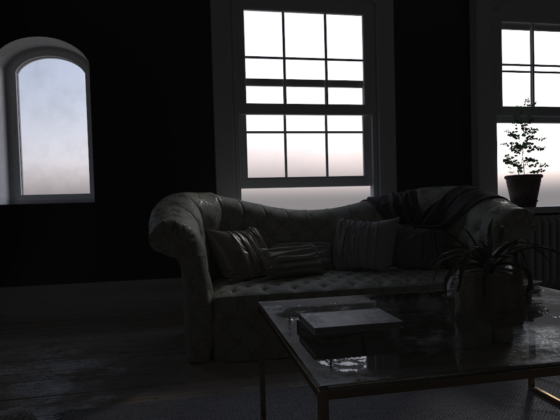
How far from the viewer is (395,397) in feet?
8.21

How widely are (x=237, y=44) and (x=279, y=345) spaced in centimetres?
295

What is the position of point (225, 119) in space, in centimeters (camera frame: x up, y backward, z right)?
(96, -464, -52)

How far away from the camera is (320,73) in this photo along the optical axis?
485cm

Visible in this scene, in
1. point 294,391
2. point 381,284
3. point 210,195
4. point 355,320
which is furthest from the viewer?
point 210,195

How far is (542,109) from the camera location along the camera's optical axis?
530cm

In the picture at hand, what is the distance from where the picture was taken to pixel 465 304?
1.75 meters

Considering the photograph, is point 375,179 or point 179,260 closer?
point 179,260

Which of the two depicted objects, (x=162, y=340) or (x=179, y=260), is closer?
(x=179, y=260)

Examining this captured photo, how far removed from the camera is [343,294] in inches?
130

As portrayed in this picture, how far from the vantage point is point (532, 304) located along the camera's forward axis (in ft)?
6.75

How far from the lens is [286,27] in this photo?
4777 millimetres

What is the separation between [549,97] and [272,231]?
357 cm

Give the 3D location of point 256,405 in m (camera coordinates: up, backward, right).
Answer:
(-0.94, -2.45, -0.12)

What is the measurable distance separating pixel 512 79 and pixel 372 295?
4037 millimetres

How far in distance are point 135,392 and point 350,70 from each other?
366 cm

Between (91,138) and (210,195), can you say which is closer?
(210,195)

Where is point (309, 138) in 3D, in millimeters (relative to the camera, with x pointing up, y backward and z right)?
(820, -4903, 296)

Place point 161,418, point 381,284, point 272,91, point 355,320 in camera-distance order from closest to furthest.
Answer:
point 355,320
point 161,418
point 381,284
point 272,91

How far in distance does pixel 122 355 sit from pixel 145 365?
0.32m

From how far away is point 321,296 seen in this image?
10.8ft

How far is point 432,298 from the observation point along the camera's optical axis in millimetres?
2239

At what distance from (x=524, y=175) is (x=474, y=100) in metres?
0.95
